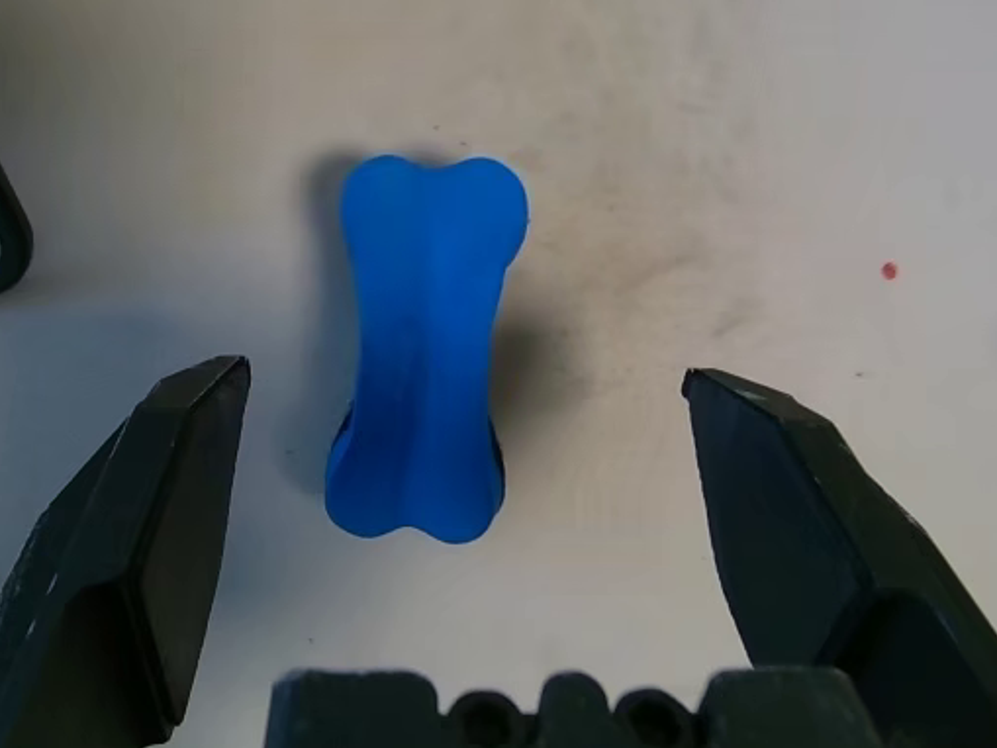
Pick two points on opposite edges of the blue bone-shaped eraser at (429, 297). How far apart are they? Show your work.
Actual span ≈ 6.9 cm
Endpoints: (417, 529), (436, 166)
Span in the image = √((436 - 417)² + (529 - 166)²) = 363 px
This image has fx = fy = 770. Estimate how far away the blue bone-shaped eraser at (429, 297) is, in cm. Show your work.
Distance from the camera = focal length · actual span / span in the image = 770 · 6.9 / 363 = 14.6 cm
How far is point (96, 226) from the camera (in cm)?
16.1
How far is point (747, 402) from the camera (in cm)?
10.6
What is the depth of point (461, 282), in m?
0.14
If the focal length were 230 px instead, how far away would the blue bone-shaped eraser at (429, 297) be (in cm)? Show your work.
Distance from the camera = focal length · actual span / span in the image = 230 · 6.9 / 363 = 4.4 cm
